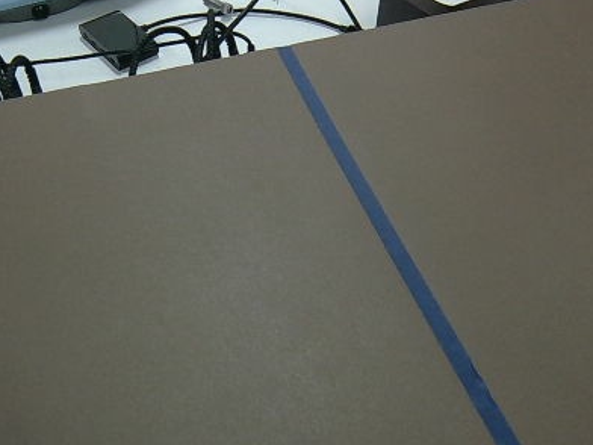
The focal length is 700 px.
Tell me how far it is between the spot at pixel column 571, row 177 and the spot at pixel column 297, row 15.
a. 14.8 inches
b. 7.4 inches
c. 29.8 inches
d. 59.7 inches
a
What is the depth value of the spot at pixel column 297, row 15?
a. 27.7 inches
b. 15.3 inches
a
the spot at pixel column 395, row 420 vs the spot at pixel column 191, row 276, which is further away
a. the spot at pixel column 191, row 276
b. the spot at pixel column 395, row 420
a
